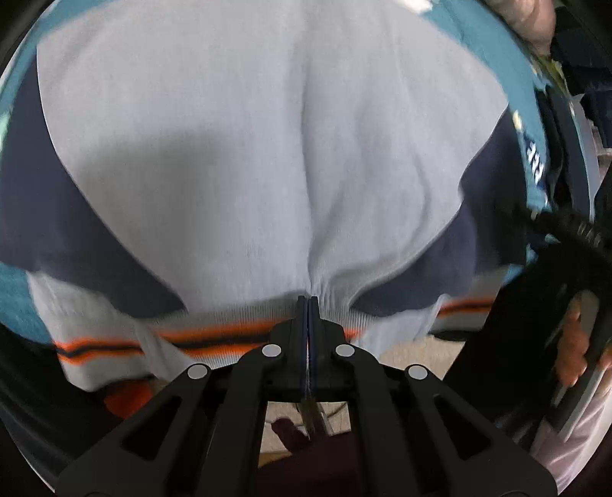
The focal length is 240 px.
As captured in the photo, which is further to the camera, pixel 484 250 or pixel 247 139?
pixel 484 250

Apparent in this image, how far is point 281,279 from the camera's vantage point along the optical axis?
0.112 meters

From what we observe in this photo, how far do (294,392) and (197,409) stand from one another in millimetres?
29

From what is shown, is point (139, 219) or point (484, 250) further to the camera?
point (484, 250)

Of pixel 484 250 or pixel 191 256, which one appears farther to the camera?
pixel 484 250

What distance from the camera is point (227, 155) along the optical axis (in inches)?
3.69

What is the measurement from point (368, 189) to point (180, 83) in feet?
0.356

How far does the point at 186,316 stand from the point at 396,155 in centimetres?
13.8

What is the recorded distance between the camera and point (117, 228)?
0.091m

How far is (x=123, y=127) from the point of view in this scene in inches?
3.11

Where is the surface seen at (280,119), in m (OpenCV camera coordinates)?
(-0.012, -0.058, 0.095)

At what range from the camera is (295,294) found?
0.115 m

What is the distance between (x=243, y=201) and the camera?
0.100 meters

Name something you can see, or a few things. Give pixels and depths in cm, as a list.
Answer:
- sweatshirt [229,152]: 9.4 cm

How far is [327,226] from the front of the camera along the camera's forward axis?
112 millimetres

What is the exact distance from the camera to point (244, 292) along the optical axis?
109 mm

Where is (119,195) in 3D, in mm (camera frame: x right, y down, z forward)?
(-94, -25, 88)

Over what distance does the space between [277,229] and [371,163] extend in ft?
0.183
